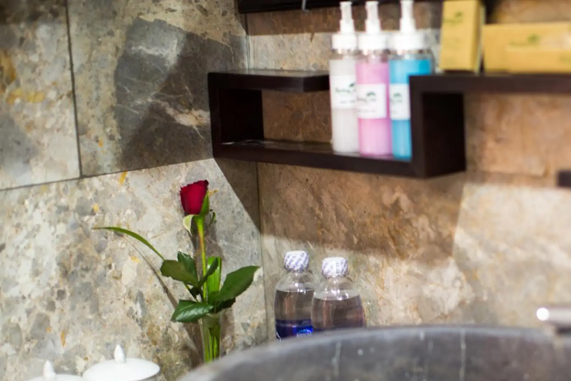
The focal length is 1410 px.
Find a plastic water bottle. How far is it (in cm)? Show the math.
Location: (293, 297)
Opposite edges: (290, 336), (298, 250)
Size in the image = √((298 - 290)² + (336 - 250)²) = 86 px
Actual size ≈ 11.8 cm
Distance from the camera = focal length · actual size / size in the image = 1410 · 11.8 / 86 = 193.5 cm
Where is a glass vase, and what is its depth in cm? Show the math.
Location: (210, 336)
Opposite edges: (209, 361), (210, 314)
Size in the image = √((210 - 209)² + (361 - 314)²) = 47 px
Actual size ≈ 6.3 cm
Distance from the camera = focal length · actual size / size in the image = 1410 · 6.3 / 47 = 189.0 cm
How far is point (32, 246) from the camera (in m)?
1.77
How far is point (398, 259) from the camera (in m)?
1.83
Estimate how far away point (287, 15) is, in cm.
188.6
